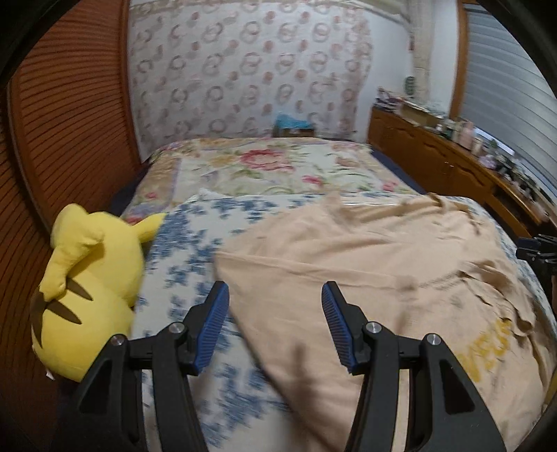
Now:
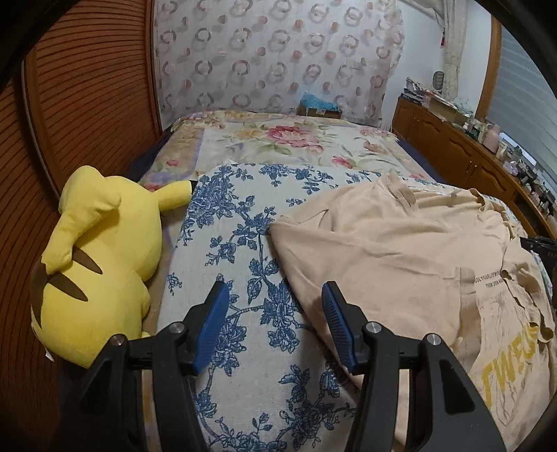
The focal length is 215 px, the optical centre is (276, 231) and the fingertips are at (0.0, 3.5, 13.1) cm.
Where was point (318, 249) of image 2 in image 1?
[248, 272]
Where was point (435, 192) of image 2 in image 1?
[383, 204]
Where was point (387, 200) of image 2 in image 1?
[325, 220]
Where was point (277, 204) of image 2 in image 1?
[222, 235]
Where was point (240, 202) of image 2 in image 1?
[194, 236]
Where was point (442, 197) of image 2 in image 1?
[391, 208]
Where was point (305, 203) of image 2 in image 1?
[245, 232]
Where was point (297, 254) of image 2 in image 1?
[231, 277]
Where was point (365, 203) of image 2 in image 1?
[299, 227]
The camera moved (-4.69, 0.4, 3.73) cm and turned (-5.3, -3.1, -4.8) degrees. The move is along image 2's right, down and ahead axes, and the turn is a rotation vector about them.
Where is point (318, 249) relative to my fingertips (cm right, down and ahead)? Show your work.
Same point in image 1: (248, 272)
Lens distortion: small
With the camera's turn undone = (248, 272) rotated by (5.3, 3.1, 4.8) degrees = (258, 250)
Disparity in x = 258 − 318 = -60 px
Pixels from centre = 258 − 276 = -18 px
Depth = (focal length × move right − pixels from centre × move ahead) ÷ disparity = (215 × (-4.69) − (-18) × 3.73) ÷ (-60) = (-1008.35 − (-67.14)) ÷ (-60) = -941.21 ÷ (-60) = 15.7 cm
Right of the camera = (x − centre x) × depth ÷ focal length = (318 − 276) × 15.7 ÷ 215 = 3.1 cm
Down from the camera = (y − centre y) × depth ÷ focal length = (249 − 231) × 15.7 ÷ 215 = 1.3 cm
From the fingertips = (right, down, depth) − fingertips = (3.1, 1.3, 15.7) − (0.0, 3.5, 13.1) = (3.1, -2.2, 2.6) cm
Is that point where the fingertips would close? no
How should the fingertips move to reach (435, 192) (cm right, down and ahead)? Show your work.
Same point in image 1: (383, 204)
Lens distortion: too large to triangulate
Depth by eye ≈ 23.0 cm
Right of the camera ≈ 21.7 cm
Down from the camera ≈ -5.3 cm
From the fingertips = (right, down, depth) − fingertips = (21.7, -5.3, 23.0) − (0.0, 3.5, 13.1) = (21.7, -8.8, 9.9) cm
Is that point where the fingertips would close? no
